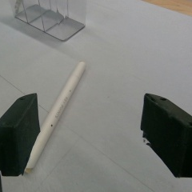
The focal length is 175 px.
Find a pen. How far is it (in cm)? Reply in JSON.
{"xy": [63, 99], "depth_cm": 19.6}
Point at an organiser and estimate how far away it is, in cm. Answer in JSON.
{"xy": [50, 18], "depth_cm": 25.5}
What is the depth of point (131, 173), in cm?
15.9
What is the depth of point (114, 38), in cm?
27.3
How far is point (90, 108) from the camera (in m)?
0.200
